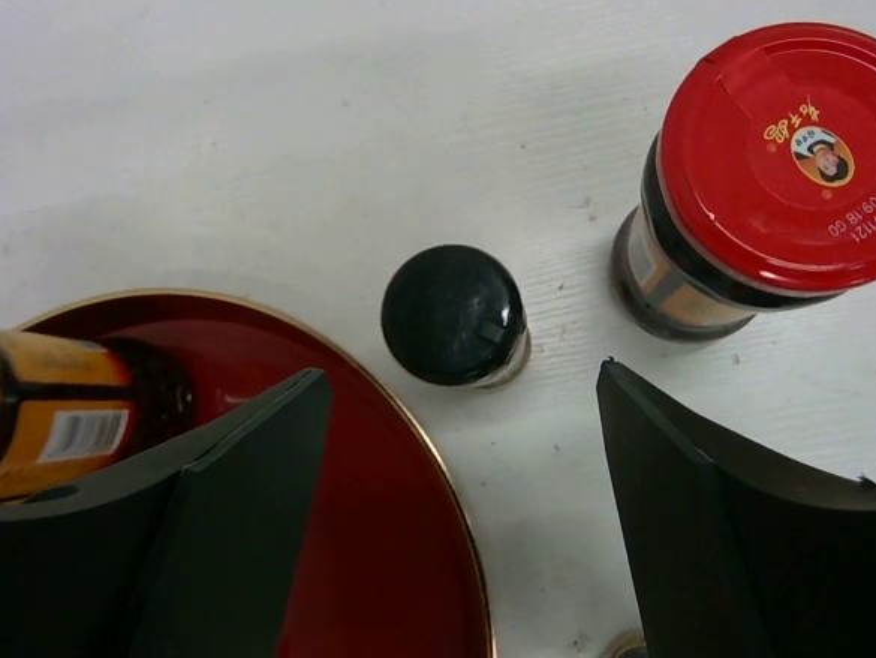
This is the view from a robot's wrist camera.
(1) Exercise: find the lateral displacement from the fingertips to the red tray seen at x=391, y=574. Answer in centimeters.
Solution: left 3.4 cm
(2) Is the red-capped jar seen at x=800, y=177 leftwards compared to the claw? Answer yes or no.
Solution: no
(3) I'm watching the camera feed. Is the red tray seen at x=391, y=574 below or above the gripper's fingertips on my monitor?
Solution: below
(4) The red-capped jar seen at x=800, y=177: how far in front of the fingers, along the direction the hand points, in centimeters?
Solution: roughly 2.5 cm
